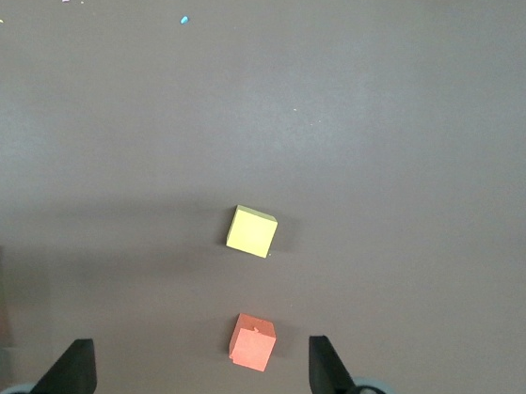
**teleop here, will the red block at (253, 339) fit between the pads at 0.2 m open? Format: JSON**
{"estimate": true}

**I want to know how far the red block at (253, 339) is from the camera. (Unit: meters) Format: JSON**
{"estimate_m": 0.573}

